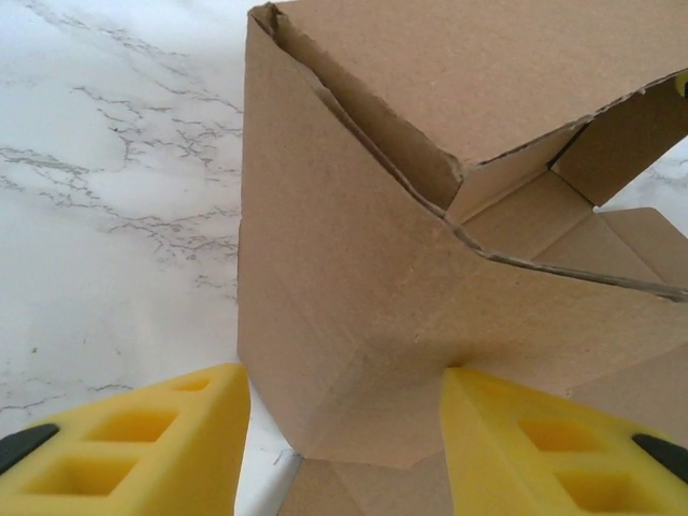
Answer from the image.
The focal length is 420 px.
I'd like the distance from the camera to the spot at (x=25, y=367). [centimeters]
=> About 16.9 centimeters.
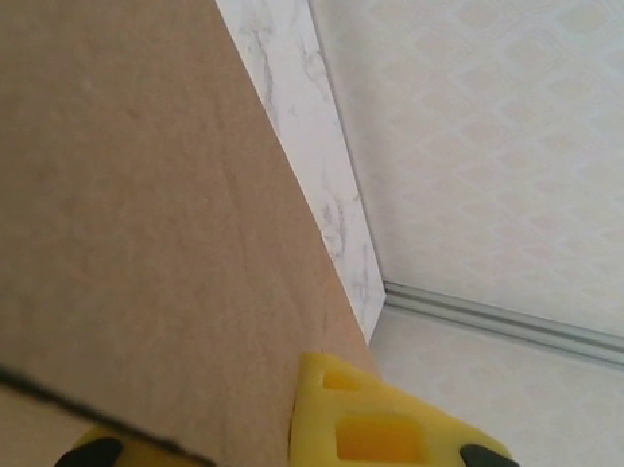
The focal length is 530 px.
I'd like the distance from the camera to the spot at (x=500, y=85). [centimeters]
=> About 44.2 centimeters.
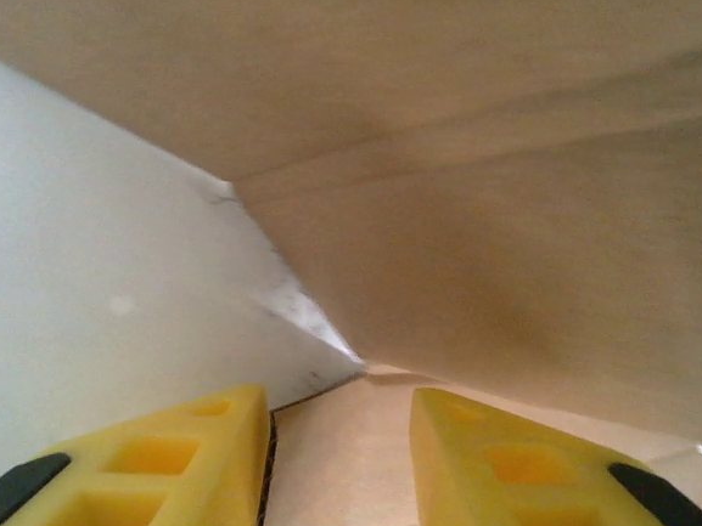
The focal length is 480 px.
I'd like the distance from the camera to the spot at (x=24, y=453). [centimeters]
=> About 7.9 centimeters.
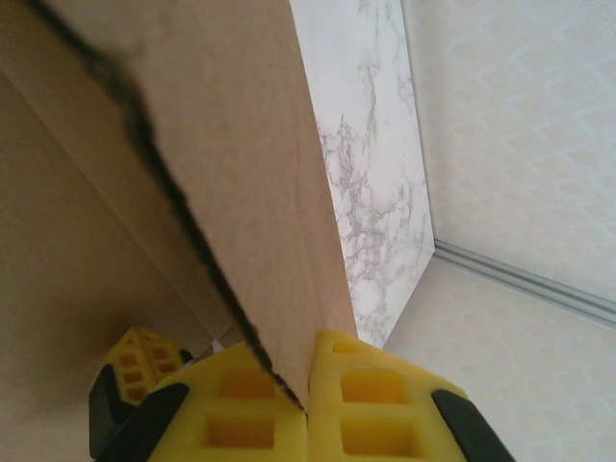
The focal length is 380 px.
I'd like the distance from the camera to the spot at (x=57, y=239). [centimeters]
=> About 19.2 centimeters.
